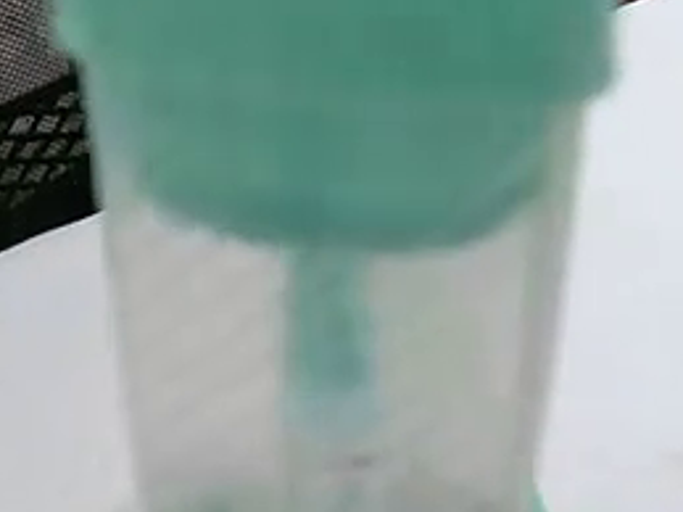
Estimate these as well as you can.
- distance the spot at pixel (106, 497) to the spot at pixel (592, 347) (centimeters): 14.8
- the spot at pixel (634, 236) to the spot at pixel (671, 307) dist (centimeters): 4.3
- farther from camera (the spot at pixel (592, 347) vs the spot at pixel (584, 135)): spot at pixel (584, 135)
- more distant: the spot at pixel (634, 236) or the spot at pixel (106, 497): spot at pixel (634, 236)
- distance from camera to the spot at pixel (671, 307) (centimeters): 36.8
